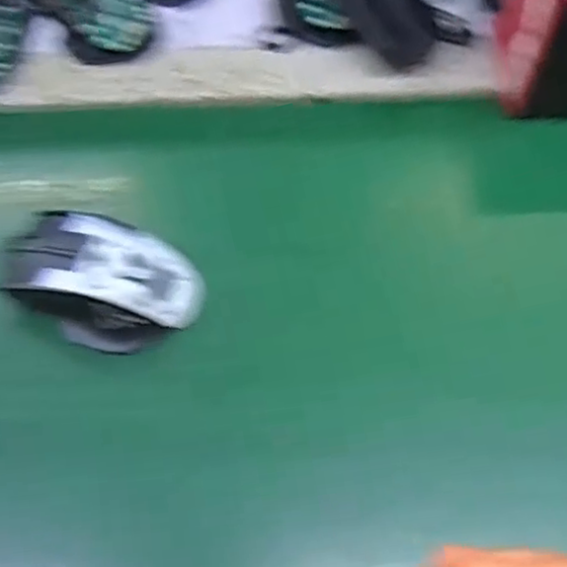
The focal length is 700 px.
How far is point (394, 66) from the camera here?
19.85 inches

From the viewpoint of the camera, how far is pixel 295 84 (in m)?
0.500

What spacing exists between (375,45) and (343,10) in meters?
0.038

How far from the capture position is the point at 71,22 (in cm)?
52.4

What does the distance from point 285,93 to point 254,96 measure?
0.022m

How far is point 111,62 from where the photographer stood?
506 mm

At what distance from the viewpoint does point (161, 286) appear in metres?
0.393

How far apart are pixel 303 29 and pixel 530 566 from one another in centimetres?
39.2

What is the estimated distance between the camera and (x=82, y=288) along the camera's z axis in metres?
0.374

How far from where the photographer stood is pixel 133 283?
38.5 cm

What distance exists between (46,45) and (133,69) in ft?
0.228

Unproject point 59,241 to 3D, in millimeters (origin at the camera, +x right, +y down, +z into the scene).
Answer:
(-126, -23, 385)

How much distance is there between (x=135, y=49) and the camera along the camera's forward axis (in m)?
0.515

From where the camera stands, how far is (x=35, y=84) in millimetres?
490

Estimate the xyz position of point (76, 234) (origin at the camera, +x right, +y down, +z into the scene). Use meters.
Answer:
(-0.117, -0.027, 0.388)

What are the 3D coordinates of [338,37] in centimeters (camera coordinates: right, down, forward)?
(3.7, -17.2, 51.4)

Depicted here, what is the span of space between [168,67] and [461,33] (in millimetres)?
205
